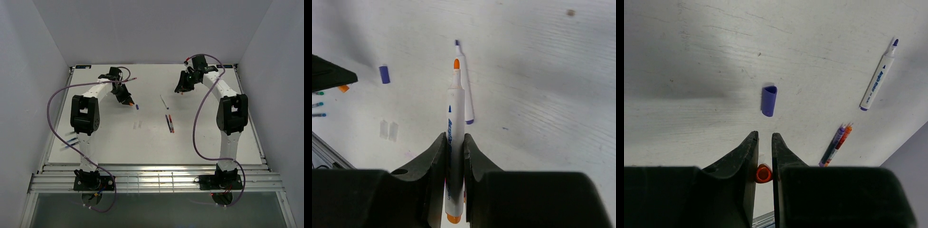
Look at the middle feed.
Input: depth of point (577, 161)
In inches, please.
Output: In this image, the depth of point (577, 161) is roughly 8.2 inches.
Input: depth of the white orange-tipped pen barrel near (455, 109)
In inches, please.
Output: In this image, the depth of the white orange-tipped pen barrel near (455, 109) is roughly 5.0 inches.
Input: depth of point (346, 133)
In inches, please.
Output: In this image, the depth of point (346, 133) is roughly 20.1 inches.
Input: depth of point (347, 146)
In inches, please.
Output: In this image, the depth of point (347, 146) is roughly 21.1 inches.
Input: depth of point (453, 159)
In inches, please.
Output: In this image, the depth of point (453, 159) is roughly 5.0 inches.
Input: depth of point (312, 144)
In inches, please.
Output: In this image, the depth of point (312, 144) is roughly 28.1 inches.
